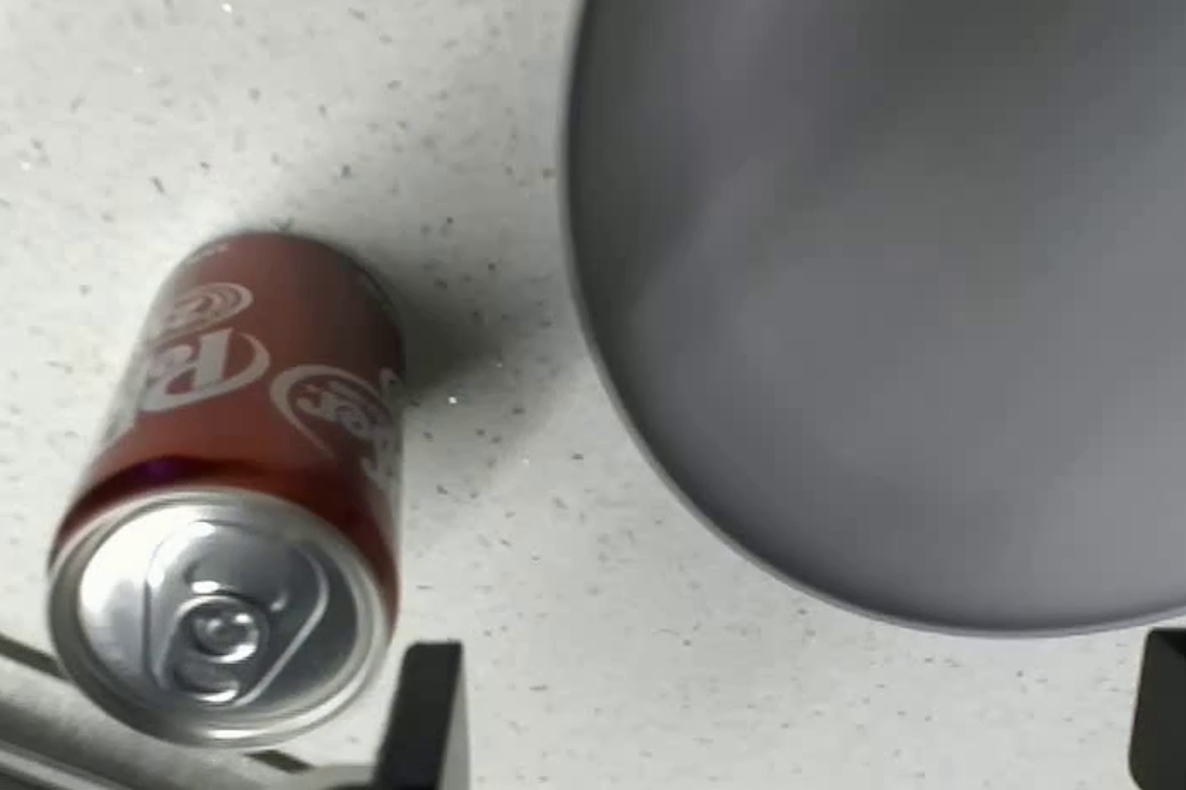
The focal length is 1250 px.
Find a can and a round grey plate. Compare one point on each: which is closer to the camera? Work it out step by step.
Can: pixel (226, 538), depth ≈ 19.2 cm
Round grey plate: pixel (1038, 381), depth ≈ 30.7 cm
Compare the depths: 19.2 < 30.7
Answer: can
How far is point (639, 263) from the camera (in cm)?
27.2
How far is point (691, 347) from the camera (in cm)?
28.7
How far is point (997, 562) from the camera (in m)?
0.341
